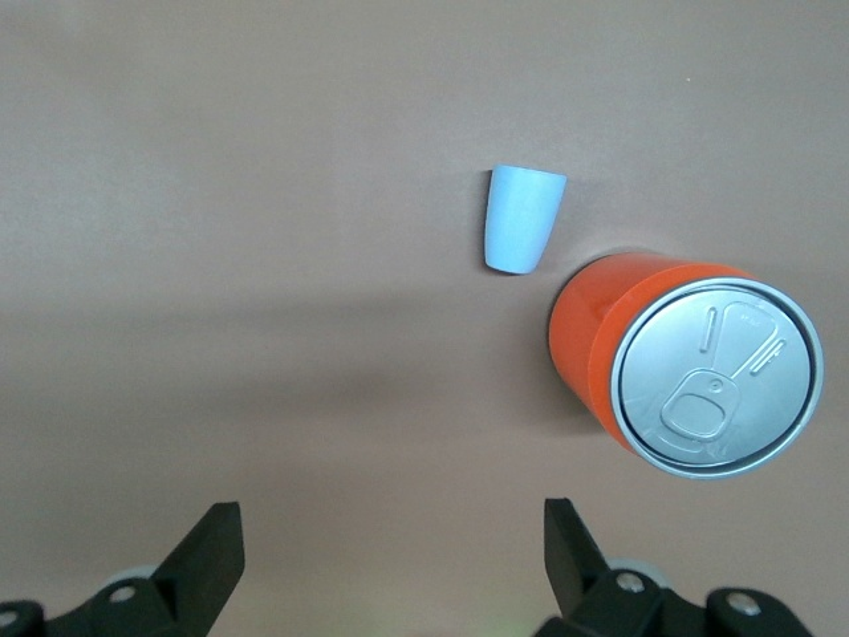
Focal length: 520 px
how do i move the hand so it points straight at the light-blue cup at [525, 195], left/right and up/down
(Unit: centimetres) Round it. Use a full sentence.

In the plane normal to the approach direction, the tool must move to align with the light-blue cup at [525, 195] by 12 cm to the right and 14 cm up.

Am I, at my fingertips, closer than 20 cm to the orange can at [694, 358]?

No

Is the gripper going to be short of the light-blue cup at [525, 195] even after moving 50 cm in the direction it points?

No

